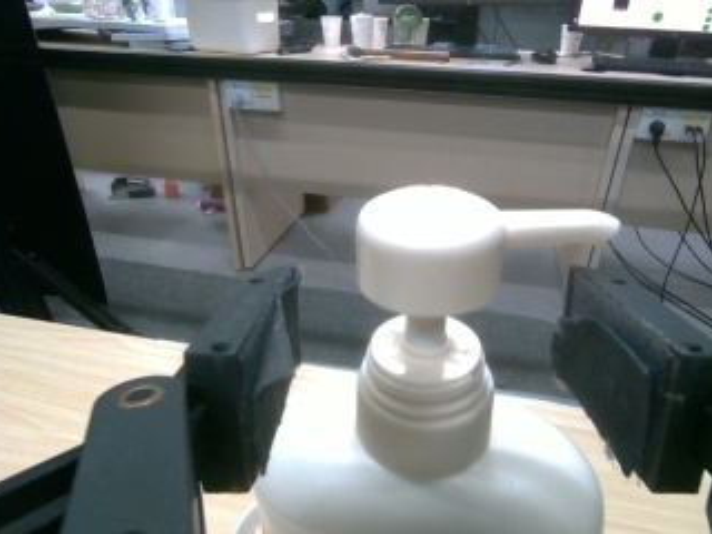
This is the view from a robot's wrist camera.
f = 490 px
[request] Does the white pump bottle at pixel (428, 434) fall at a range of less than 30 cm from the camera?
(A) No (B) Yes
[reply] (B)
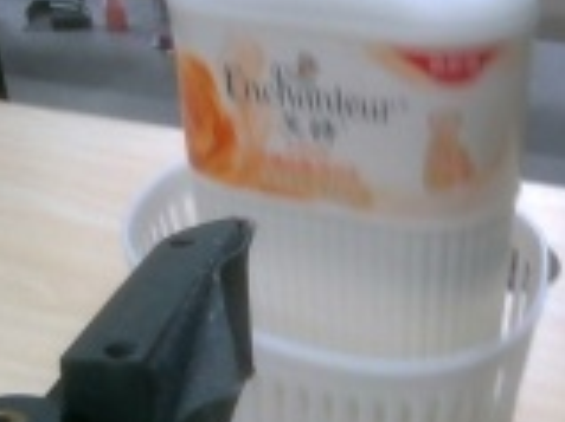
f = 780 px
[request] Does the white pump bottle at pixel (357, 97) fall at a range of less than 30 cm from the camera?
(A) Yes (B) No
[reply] (A)
